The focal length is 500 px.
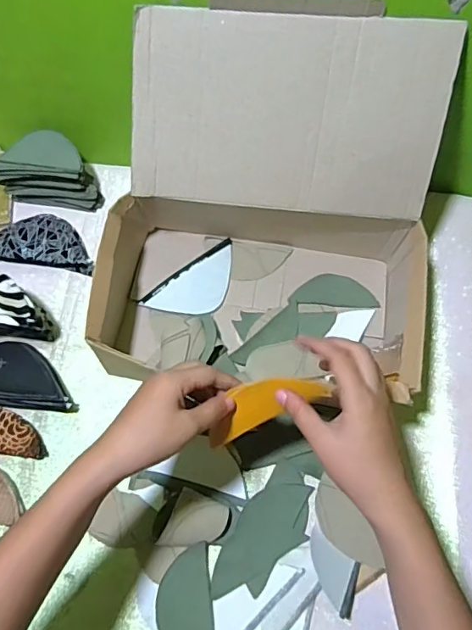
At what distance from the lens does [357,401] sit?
37.3 cm

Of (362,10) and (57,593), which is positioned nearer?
(362,10)

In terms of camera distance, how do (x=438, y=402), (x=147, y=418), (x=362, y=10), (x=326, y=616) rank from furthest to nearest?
(x=438, y=402) > (x=326, y=616) > (x=362, y=10) > (x=147, y=418)

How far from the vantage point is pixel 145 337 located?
602 millimetres

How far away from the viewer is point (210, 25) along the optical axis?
18.55 inches

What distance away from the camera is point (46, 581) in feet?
1.15

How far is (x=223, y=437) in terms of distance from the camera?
44.3 cm

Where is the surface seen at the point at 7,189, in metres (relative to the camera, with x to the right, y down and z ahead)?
(-0.314, -0.173, 0.653)

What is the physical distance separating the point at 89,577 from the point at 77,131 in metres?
0.53

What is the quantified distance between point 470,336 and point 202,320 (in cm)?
30.7

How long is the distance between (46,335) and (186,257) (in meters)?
0.20

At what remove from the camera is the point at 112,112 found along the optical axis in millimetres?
593

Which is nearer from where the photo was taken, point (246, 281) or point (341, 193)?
point (341, 193)

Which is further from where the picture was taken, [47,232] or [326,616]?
[47,232]

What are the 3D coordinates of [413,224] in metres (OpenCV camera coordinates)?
(0.190, -0.101, 0.556)

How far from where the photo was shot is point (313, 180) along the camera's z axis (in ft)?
1.75

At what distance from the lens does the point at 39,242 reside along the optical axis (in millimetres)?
624

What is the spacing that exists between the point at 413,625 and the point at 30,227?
0.57 metres

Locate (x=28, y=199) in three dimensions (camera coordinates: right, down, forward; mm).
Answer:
(-290, -162, 668)

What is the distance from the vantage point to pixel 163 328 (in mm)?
605

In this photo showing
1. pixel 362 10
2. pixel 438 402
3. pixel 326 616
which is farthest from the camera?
pixel 438 402

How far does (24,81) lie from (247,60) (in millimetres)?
294

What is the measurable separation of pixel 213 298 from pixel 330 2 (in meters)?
0.34
